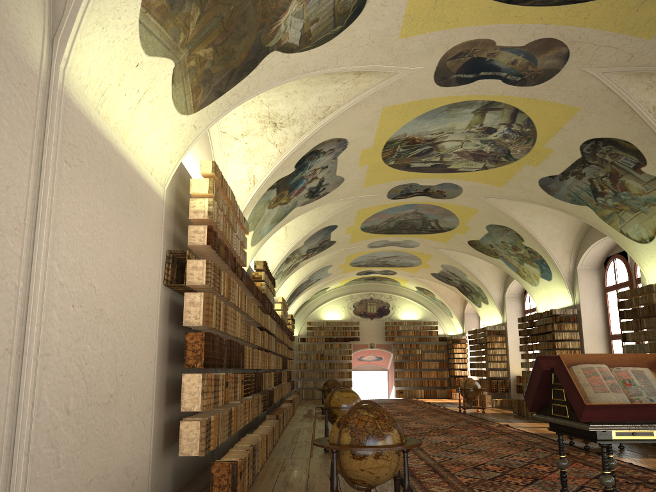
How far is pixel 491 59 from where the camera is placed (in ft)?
34.9

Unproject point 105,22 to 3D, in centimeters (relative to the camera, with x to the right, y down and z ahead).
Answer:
(-193, -203, 492)

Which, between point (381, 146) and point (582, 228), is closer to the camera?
point (381, 146)

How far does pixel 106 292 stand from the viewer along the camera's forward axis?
5534 mm

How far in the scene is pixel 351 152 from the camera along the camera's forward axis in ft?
45.4

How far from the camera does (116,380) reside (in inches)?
228

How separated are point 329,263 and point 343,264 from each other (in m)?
2.09

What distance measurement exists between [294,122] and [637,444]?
11016mm

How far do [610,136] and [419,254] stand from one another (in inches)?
618

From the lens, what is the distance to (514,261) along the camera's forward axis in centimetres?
2265

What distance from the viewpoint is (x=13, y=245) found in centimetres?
402

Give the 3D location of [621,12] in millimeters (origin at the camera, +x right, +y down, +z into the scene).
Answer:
(4677, -3907, 9064)

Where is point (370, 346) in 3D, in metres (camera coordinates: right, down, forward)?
(2.78, 5.79, 37.01)

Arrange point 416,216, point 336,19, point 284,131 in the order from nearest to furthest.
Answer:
1. point 336,19
2. point 284,131
3. point 416,216

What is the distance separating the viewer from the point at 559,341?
20.8 m

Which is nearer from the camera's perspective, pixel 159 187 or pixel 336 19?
pixel 159 187

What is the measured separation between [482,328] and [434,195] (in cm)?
1199

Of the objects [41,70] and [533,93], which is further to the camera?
[533,93]

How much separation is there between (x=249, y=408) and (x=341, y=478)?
10.8 feet

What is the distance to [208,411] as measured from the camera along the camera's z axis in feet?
29.8

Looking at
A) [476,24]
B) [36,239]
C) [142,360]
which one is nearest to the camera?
[36,239]

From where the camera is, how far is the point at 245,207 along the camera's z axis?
1222 centimetres

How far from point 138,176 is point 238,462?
3962 millimetres
